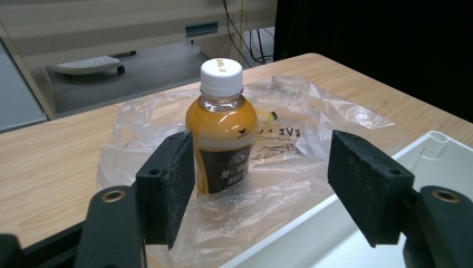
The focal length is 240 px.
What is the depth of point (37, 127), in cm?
36.5
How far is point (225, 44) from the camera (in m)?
1.733
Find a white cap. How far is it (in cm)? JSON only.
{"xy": [221, 69], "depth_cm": 16.7}
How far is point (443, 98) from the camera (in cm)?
104.6
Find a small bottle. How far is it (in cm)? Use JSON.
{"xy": [221, 116], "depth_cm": 17.6}
